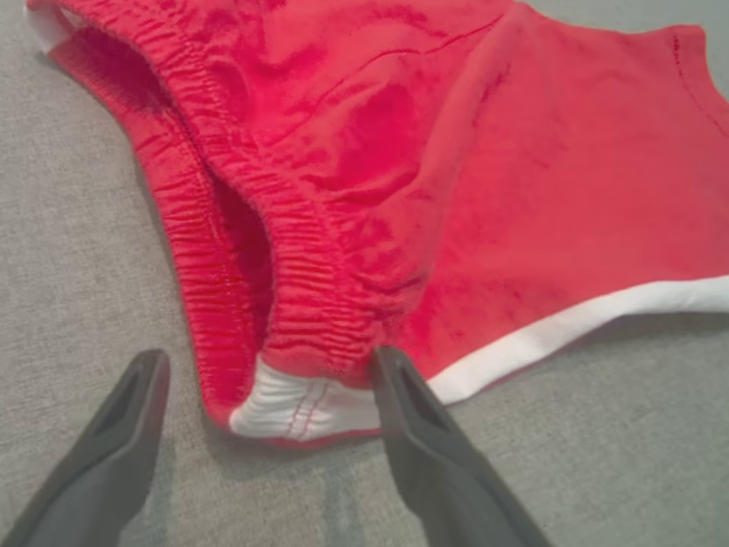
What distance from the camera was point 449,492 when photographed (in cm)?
7.2

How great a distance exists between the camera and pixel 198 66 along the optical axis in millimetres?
170

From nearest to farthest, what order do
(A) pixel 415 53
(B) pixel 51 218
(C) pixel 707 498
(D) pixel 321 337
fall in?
(D) pixel 321 337 < (B) pixel 51 218 < (C) pixel 707 498 < (A) pixel 415 53

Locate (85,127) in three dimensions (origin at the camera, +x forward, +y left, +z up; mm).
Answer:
(175, 100, 53)

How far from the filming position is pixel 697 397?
196mm

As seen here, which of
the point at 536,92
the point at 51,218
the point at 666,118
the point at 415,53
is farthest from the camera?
the point at 666,118

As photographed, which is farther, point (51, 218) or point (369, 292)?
point (51, 218)

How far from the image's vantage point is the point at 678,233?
223 mm

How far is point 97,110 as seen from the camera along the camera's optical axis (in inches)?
7.19

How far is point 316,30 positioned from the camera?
21.6 centimetres

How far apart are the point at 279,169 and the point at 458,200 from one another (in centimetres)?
7.2

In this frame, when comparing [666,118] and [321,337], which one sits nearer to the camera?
[321,337]

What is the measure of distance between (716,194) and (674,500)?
0.144 metres

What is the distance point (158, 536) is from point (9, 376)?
5.7 centimetres

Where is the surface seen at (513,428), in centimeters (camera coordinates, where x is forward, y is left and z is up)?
(16.2, -4.5, -4.8)

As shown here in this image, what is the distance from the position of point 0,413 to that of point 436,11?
242 millimetres

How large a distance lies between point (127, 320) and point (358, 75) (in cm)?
12.3

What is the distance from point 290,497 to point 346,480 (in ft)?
0.054

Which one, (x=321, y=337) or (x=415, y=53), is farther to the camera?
(x=415, y=53)

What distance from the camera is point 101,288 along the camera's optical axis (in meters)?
0.140

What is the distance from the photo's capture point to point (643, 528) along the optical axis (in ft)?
0.534

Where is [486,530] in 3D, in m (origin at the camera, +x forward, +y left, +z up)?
(0.066, -0.016, -0.033)

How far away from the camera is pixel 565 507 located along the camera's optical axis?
0.512 ft
